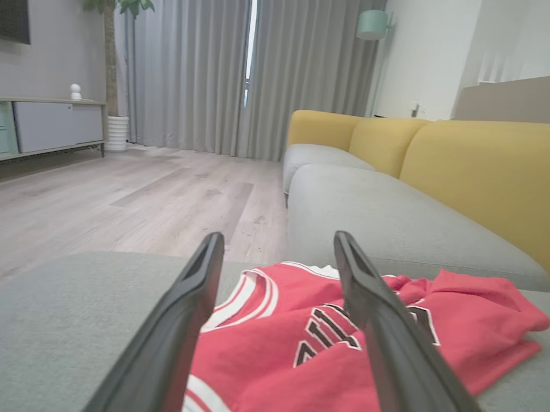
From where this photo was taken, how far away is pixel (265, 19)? 324.5 cm
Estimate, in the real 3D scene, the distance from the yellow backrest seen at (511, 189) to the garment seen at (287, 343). 93.4 cm
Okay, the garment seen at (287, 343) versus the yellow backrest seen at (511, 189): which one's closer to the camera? the garment
